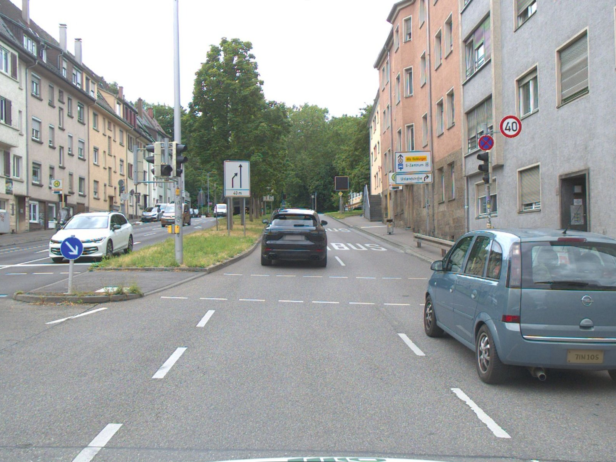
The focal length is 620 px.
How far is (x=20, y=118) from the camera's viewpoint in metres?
41.5

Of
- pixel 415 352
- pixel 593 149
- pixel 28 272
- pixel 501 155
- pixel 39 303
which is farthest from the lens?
pixel 501 155

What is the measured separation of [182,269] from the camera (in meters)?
16.3

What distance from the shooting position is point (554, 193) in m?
16.8

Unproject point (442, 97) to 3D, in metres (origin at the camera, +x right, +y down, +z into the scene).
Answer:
(6.22, -5.91, 28.83)

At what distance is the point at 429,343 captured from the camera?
860 centimetres

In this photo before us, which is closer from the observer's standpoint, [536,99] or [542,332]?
[542,332]

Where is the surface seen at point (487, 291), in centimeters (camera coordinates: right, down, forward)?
(196, 62, 679)

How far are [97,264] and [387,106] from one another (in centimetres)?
3206

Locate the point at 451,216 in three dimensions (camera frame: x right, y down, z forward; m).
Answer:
(6.33, -0.60, 27.55)

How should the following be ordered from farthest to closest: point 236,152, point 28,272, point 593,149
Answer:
point 236,152, point 28,272, point 593,149

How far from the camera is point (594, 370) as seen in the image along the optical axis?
5.69 meters

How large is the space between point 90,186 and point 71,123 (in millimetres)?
6392

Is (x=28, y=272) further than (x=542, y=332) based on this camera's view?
Yes

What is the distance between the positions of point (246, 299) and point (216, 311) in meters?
1.45

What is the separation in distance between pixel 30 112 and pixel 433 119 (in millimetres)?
28289

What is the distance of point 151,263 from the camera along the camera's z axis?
53.9 feet

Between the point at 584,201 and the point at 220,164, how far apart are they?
21.6m

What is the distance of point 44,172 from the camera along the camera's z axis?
1769 inches

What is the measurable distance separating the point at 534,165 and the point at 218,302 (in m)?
11.0

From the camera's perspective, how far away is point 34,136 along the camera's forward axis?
4383 centimetres

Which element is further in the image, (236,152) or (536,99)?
(236,152)

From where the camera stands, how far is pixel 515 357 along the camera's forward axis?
5970 millimetres
